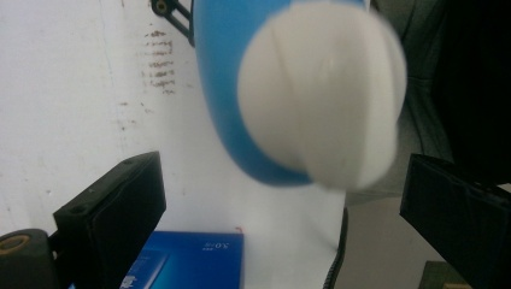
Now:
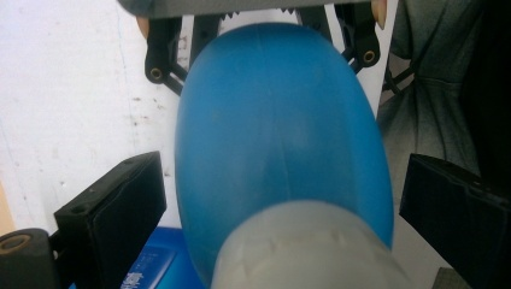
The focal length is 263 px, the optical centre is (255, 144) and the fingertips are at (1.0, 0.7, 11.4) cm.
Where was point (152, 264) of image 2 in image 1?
[145, 266]
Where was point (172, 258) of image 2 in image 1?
[165, 259]
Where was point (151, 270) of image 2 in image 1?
[144, 272]
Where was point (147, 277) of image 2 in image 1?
[140, 279]
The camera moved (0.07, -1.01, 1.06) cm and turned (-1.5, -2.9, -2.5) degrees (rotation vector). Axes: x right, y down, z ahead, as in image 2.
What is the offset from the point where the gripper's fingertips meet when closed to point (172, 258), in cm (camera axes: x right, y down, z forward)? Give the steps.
In image 1: (165, 259)
Lens distortion: small, but the parallax is too slight for a reliable depth
Depth by eye ≈ 31.7 cm
Right of the camera = (x - centre x) · depth / focal length = (172 - 255) · 31.7 / 263 = -10.0 cm
Down from the camera = (y - centre y) · depth / focal length = (258 - 144) · 31.7 / 263 = 13.7 cm
Offset = (right, down, depth) - fingertips = (-10.0, 13.7, 31.7) - (1.0, 0.7, 11.4) = (-11.0, 13.0, 20.3) cm
Would the fingertips close on that exact spot? no
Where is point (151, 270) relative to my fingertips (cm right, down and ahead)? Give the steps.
In image 1: (144, 272)
Lens distortion: small
Without the rotation = (144, 272) rotated by (1.5, 2.9, 2.5) degrees = (155, 257)
Parallax in y = 257 - 270 = -13 px
Pixels from centre = 257 - 144 = 113 px
Depth = (focal length · move down - pixels from centre · move ahead) / parallax = (263 · (-1.01) - 113 · 1.06) / (-13) = (-265.63 - 119.78) / (-13) = -385.41 / (-13) = 29.6 cm
Right of the camera ≈ -12.0 cm
Down from the camera ≈ 14.3 cm
Offset = (right, down, depth) - fingertips = (-12.0, 14.3, 29.6) - (1.0, 0.7, 11.4) = (-13.0, 13.6, 18.2) cm
Would the fingertips close on that exact spot? no
